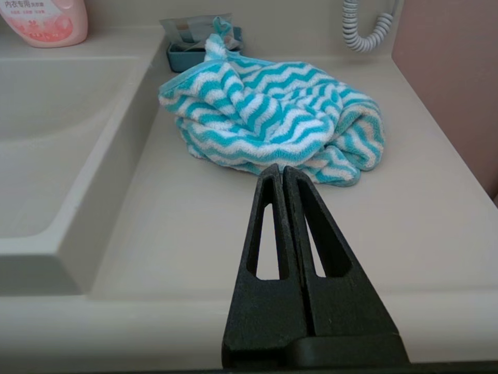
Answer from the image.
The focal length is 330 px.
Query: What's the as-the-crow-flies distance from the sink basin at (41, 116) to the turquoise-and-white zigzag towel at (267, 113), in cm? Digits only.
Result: 36.4
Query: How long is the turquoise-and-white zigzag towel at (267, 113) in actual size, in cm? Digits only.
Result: 23.4
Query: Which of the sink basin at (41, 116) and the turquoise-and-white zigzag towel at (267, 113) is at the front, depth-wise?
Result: turquoise-and-white zigzag towel
